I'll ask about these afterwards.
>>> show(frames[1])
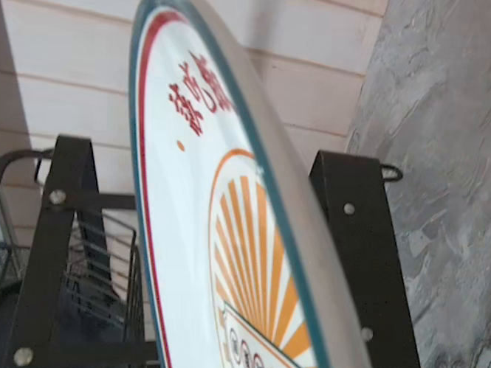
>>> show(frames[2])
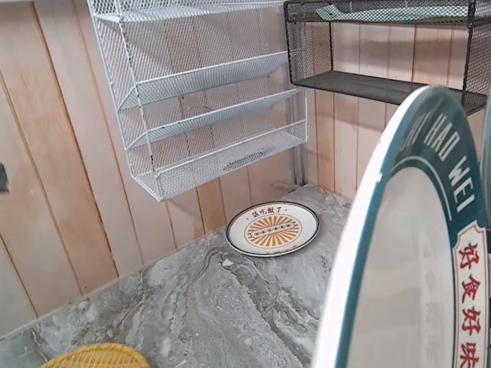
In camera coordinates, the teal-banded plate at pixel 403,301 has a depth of 13.6 centimeters.
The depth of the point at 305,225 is 74.2 centimeters.
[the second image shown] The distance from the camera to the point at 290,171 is 96.4 centimeters.
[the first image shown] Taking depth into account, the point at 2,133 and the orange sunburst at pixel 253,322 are 52.9 centimeters apart.
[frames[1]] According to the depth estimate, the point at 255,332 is 16.3 centimeters from the camera.
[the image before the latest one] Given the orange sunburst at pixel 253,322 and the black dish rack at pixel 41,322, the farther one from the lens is the black dish rack.
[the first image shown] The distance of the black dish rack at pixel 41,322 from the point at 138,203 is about 10.7 centimeters.
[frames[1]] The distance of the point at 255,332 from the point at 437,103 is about 24.9 centimeters.
